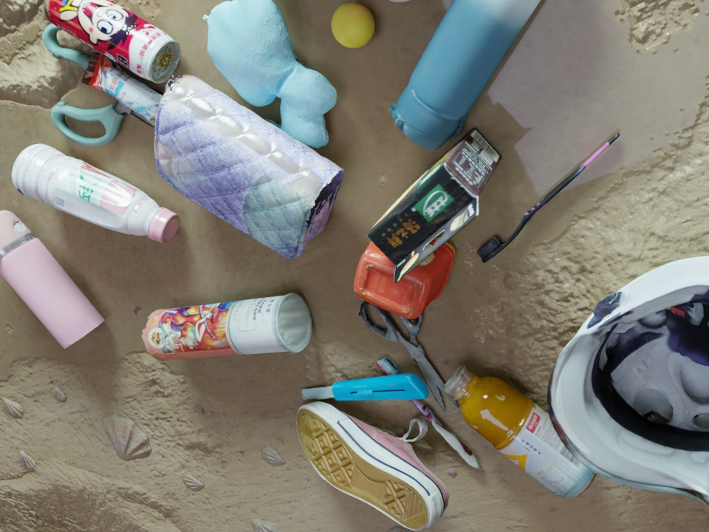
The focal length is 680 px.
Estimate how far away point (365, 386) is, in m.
0.836
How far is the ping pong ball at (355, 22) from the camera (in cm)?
62.8
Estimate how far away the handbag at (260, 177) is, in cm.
71.5
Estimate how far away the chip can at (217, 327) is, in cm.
84.9
